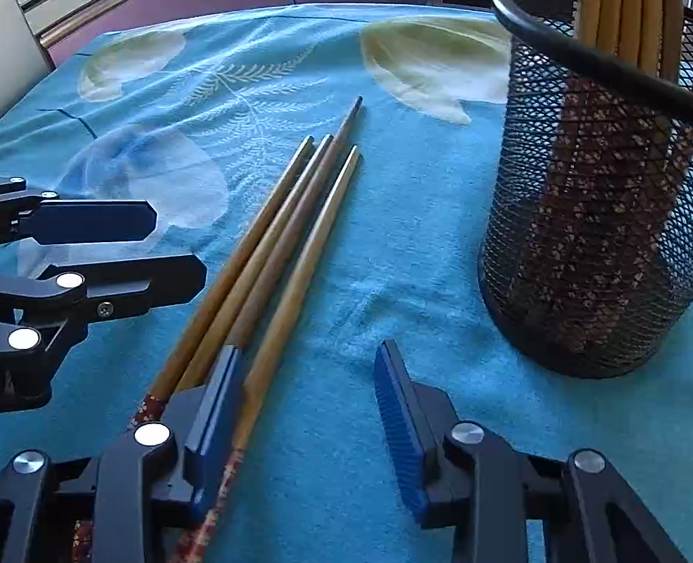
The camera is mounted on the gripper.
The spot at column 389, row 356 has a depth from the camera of 11 centimetres.
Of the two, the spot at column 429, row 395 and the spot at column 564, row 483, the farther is the spot at column 429, row 395.
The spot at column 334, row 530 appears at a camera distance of 10 centimetres.
